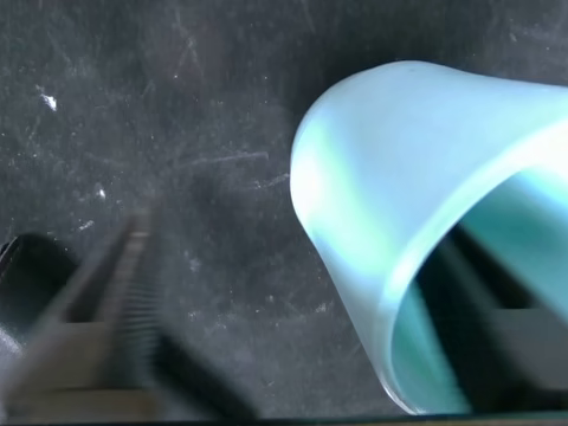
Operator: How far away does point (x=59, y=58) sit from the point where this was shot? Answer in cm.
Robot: 11.7 cm
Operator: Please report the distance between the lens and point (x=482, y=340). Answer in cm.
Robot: 7.7 cm
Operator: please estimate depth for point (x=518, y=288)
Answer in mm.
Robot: 83 mm
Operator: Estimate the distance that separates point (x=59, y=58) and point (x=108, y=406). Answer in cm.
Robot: 10.9 cm
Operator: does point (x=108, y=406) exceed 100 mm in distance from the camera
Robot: no
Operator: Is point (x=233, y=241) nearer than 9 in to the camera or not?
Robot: yes
